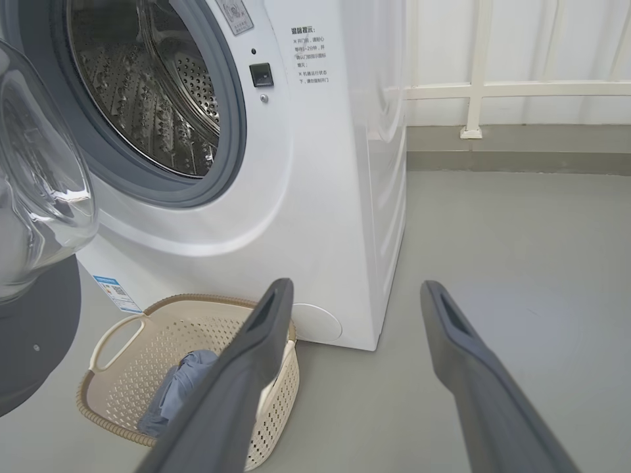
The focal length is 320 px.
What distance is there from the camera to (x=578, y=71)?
877 mm

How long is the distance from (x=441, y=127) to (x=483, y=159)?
0.241 m

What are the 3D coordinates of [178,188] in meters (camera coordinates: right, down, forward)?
(-0.196, -0.069, 0.485)

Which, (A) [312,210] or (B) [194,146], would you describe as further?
(B) [194,146]

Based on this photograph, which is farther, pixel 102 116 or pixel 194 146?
pixel 194 146

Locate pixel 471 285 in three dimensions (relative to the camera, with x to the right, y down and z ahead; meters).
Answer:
(0.321, 0.101, 0.642)

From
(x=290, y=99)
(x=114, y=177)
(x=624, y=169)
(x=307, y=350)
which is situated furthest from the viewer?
(x=624, y=169)

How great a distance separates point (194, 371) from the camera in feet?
1.586

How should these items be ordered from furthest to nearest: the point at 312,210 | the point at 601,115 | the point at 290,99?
the point at 601,115, the point at 312,210, the point at 290,99

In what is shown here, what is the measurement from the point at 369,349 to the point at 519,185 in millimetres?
714

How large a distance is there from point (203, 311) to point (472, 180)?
0.841m

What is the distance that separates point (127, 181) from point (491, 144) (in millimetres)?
995

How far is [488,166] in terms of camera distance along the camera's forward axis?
98.1 cm

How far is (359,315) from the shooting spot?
48.4 centimetres

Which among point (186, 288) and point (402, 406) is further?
point (186, 288)

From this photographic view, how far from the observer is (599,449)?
381 mm

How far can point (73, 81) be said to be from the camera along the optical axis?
0.463 m

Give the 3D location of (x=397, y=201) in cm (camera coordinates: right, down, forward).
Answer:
(15.9, -6.8, 61.8)

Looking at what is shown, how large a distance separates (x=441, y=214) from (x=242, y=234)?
58.6 centimetres

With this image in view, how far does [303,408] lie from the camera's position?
511mm

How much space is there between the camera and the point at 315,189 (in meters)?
0.369

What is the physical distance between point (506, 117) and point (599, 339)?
0.861 m

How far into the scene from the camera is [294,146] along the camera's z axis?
34.5 centimetres
